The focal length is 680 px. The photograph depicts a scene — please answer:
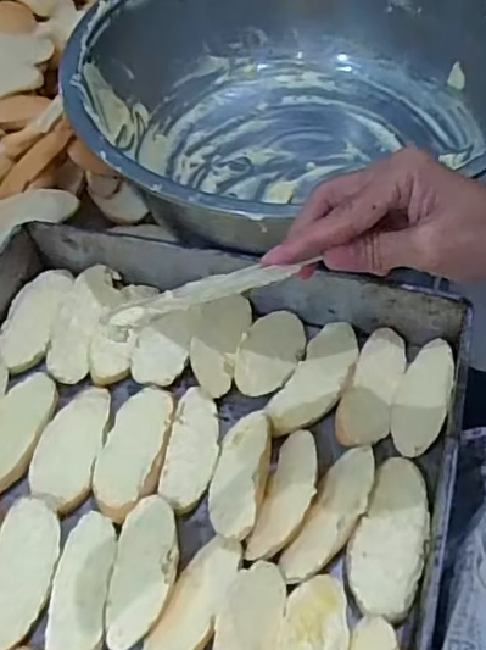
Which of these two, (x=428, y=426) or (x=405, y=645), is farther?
(x=428, y=426)

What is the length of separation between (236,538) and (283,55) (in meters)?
0.520

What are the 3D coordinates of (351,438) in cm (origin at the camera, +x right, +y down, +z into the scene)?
(7.6, 7.8, 47.3)

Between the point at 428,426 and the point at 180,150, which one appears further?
the point at 180,150

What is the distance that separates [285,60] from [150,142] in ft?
0.626

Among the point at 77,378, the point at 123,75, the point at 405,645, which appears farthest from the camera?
the point at 123,75

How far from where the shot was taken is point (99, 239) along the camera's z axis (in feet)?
1.794

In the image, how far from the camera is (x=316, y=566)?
0.421m

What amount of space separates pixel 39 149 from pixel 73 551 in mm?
336

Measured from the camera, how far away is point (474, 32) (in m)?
0.603

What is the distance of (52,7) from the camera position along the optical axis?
2.360 ft

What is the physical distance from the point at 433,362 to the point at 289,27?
1.384 feet

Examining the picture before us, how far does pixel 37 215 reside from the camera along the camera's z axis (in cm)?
57.3

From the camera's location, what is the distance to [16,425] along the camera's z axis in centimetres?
50.7

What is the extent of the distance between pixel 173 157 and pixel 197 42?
132 mm

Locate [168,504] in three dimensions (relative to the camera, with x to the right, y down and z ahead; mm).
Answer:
(-47, 115, 452)

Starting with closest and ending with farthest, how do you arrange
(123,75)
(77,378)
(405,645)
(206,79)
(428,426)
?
(405,645), (428,426), (77,378), (123,75), (206,79)

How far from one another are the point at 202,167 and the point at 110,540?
1.203 feet

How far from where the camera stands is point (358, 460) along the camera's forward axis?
1.485 feet

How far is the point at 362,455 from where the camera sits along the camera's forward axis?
0.453 meters

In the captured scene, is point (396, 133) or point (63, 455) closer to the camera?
point (63, 455)

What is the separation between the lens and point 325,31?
71.1cm

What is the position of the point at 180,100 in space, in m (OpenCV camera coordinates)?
(-0.064, -0.231, 0.691)
